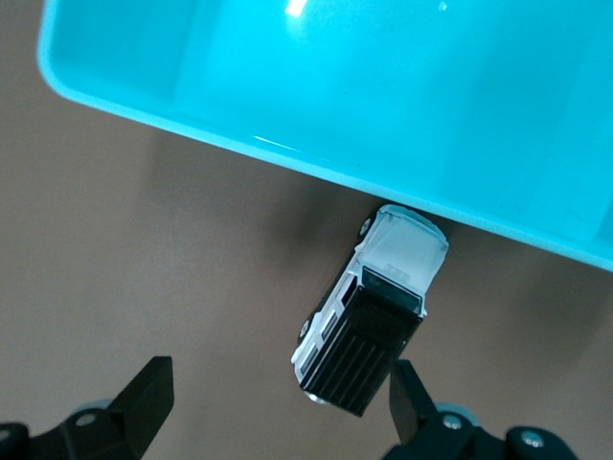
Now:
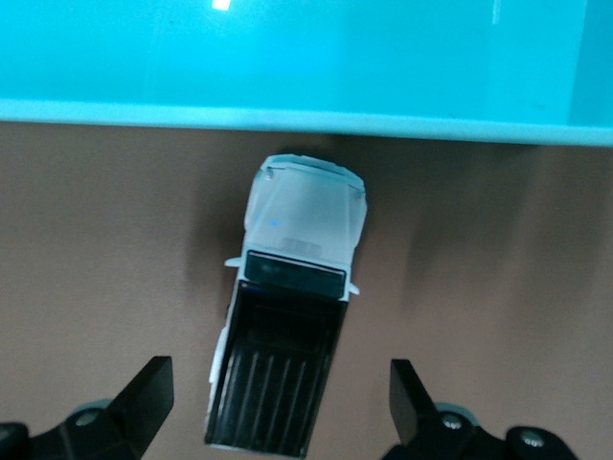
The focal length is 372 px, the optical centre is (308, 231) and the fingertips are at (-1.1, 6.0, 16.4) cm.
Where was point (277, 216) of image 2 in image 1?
[387, 248]
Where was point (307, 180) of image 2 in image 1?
[413, 229]
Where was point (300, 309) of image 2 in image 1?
[391, 315]
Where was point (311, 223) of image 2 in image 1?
[408, 259]
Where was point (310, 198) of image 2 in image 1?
[411, 242]
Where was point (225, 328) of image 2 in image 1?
[327, 309]
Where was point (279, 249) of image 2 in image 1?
[382, 271]
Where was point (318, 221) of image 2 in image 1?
[412, 259]
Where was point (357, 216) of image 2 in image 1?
[438, 262]
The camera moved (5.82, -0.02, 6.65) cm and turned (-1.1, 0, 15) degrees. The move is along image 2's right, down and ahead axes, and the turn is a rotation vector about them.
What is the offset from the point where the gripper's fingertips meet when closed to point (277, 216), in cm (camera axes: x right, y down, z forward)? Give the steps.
Match in image 1: (387, 248)
Lens distortion: small
Corrected for the turn = (387, 248) rotated by (1.1, 0, -15) degrees = (388, 220)
Disparity in x = 388 − 277 = 111 px
Pixels from centre = 388 − 308 = 80 px
Depth = (focal length × move right − pixels from centre × move ahead) / disparity = (372 × 5.82 − 80 × 6.65) / 111 = (2165.04 − 532) / 111 = 1633.04 / 111 = 14.7 cm
Right of the camera = (x − centre x) × depth / focal length = (277 − 308) × 14.7 / 372 = -1.2 cm
Down from the camera = (y − centre y) × depth / focal length = (216 − 231) × 14.7 / 372 = -0.6 cm
Offset = (right, down, depth) − fingertips = (-1.2, -0.6, 14.7) − (-1.1, 6.0, 16.4) = (-0.1, -6.6, -1.7) cm
Between the fingers? no
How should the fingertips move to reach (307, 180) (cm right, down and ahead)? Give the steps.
Match in image 1: (413, 229)
Lens distortion: small
Corrected for the turn = (413, 229) rotated by (1.1, 0, -15) degrees = (408, 195)
Disparity in x = 408 − 307 = 101 px
Pixels from centre = 408 − 308 = 100 px
Depth = (focal length × move right − pixels from centre × move ahead) / disparity = (372 × 5.82 − 100 × 6.65) / 101 = (2165.04 − 665) / 101 = 1500.04 / 101 = 14.9 cm
Right of the camera = (x − centre x) × depth / focal length = (307 − 308) × 14.9 / 372 = 0.0 cm
Down from the camera = (y − centre y) × depth / focal length = (180 − 231) × 14.9 / 372 = -2.0 cm
Offset = (right, down, depth) − fingertips = (0.0, -2.0, 14.9) − (-1.1, 6.0, 16.4) = (1.1, -8.0, -1.5) cm
Between the fingers? no
